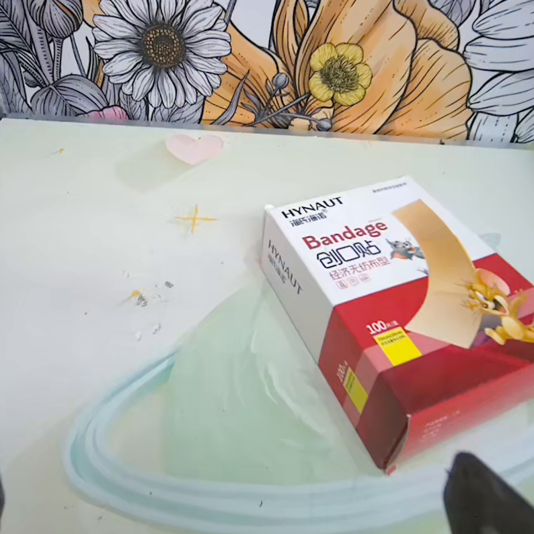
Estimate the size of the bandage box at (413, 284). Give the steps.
Real size ≈ 13.2 cm
Edges: (358, 188), (491, 417)
Size in the image = √((491 - 358)² + (417 - 188)²) = 265 px
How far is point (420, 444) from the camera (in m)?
0.191
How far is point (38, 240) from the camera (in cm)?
31.0
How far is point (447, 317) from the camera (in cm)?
20.9
